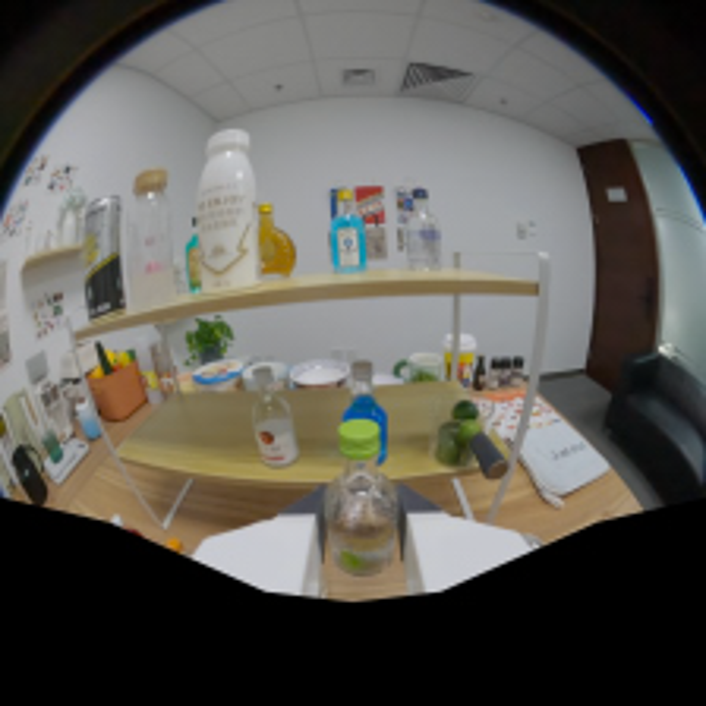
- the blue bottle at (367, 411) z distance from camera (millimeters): 230
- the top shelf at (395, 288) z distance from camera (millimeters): 174
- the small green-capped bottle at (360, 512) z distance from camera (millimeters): 96
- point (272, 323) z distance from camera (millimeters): 2037
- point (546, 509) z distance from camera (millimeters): 293
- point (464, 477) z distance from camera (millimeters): 405
